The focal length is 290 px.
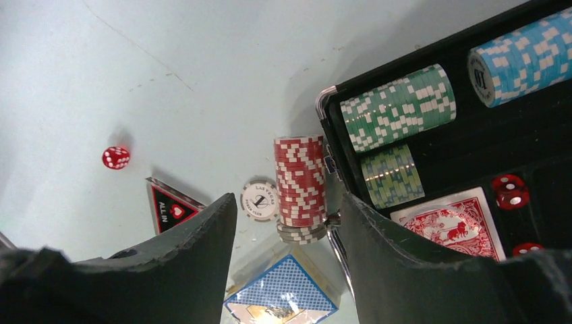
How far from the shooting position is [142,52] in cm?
27.1

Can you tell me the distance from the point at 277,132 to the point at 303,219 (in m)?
0.080

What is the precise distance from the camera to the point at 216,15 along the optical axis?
248 millimetres

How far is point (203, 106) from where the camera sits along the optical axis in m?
0.266

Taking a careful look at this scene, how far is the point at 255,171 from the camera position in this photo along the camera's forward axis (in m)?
0.266

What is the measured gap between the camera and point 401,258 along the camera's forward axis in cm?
6.7

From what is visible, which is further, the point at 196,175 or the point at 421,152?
the point at 196,175

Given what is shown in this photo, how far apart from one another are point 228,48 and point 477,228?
0.240 metres

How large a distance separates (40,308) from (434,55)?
214mm

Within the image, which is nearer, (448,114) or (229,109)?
(448,114)

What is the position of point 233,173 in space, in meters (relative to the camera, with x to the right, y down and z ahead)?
(-0.051, 0.011, 0.271)

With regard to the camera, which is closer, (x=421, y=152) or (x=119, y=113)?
(x=421, y=152)

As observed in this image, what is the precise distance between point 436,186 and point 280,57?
0.158 metres

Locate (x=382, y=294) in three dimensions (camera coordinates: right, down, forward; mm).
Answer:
(26, 37, 80)

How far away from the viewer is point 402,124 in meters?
0.186

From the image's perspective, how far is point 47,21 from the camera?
0.950 ft

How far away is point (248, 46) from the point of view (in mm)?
246
